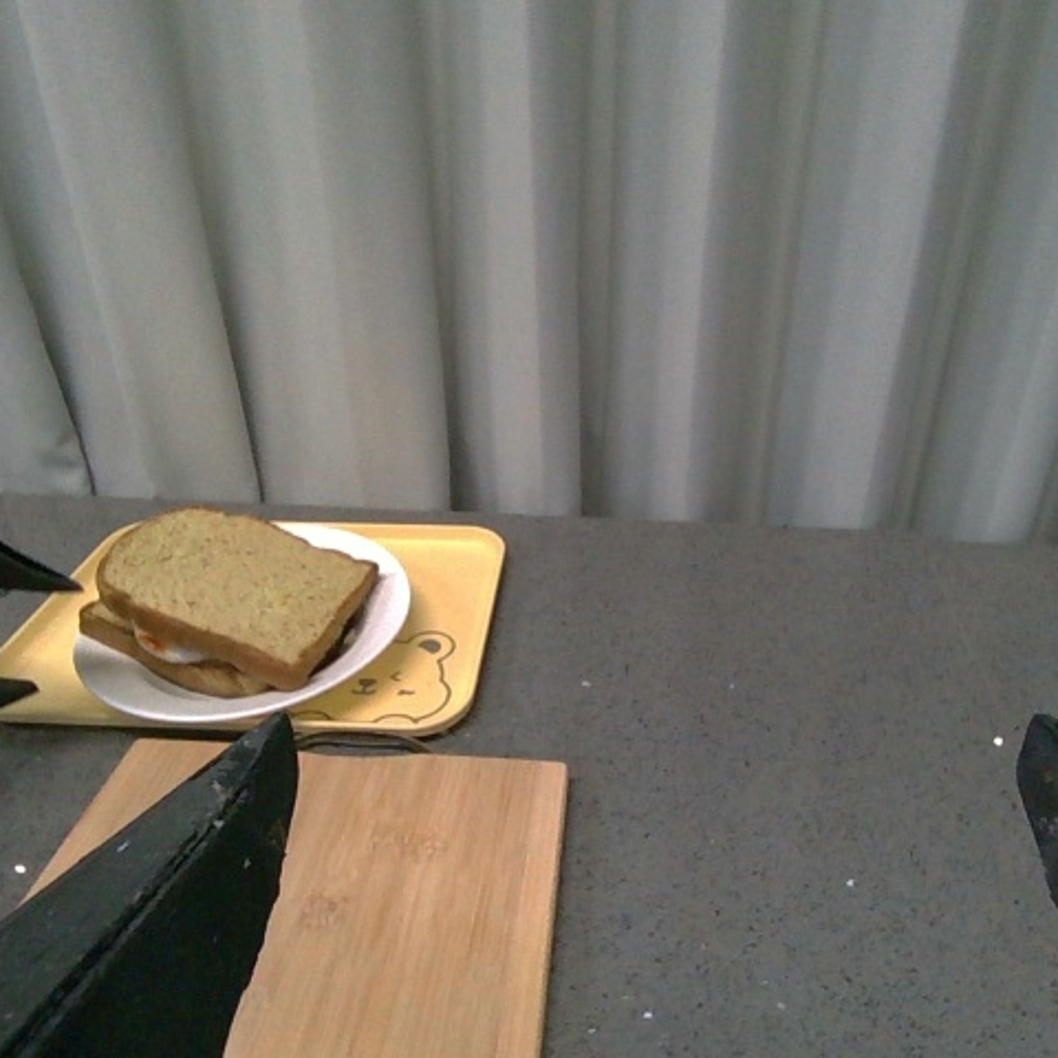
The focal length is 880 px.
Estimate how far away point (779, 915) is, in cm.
40.0
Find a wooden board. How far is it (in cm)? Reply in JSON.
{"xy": [406, 946], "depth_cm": 37.1}
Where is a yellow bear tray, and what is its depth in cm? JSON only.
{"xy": [417, 688], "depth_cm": 53.5}
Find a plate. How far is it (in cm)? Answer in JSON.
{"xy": [113, 677], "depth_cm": 50.9}
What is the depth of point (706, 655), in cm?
56.7
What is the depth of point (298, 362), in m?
0.677
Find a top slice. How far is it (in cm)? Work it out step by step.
Location: (236, 589)
Edge pixels: (121, 538), (340, 631)
Size in the image = √((340 − 121)² + (631 − 538)²) = 238 px
True size ≈ 14.9 cm
Depth = focal length × true size ÷ size in the image = 880 × 14.9 ÷ 238 = 55.1 cm
